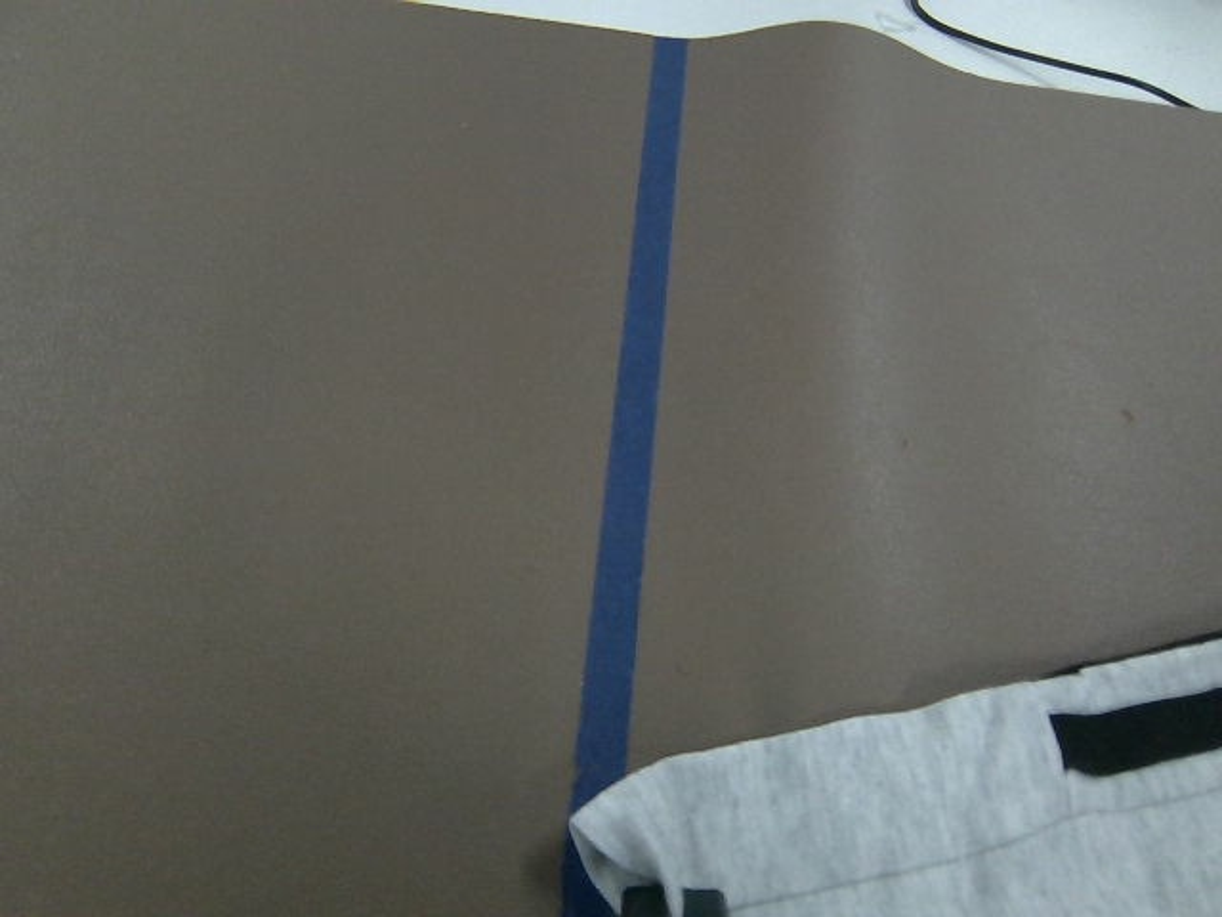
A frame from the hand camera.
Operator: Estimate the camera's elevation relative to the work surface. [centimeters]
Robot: It's 17.6 cm up.
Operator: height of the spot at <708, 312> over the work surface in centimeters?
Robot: It's 0.0 cm up.
